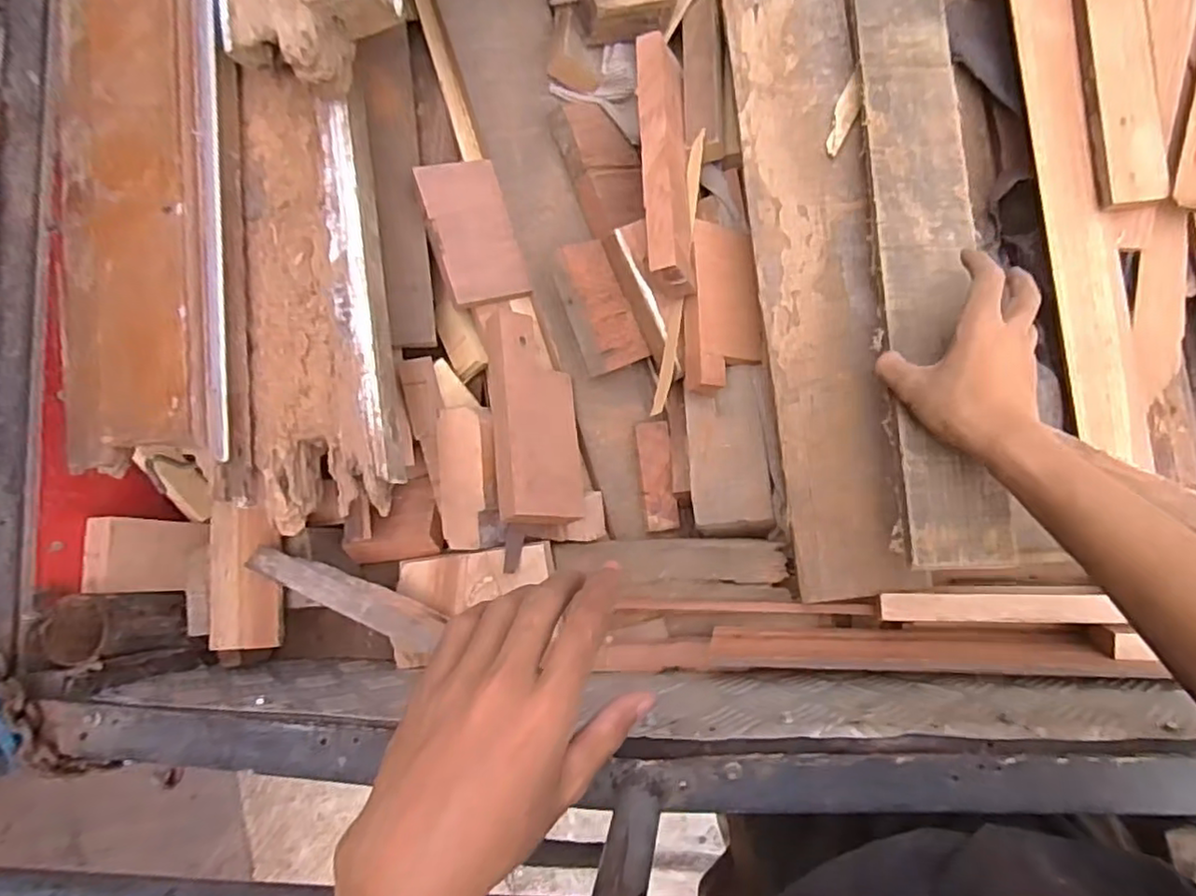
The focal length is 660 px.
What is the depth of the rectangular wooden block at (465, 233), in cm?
62.4
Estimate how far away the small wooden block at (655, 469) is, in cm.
67.1
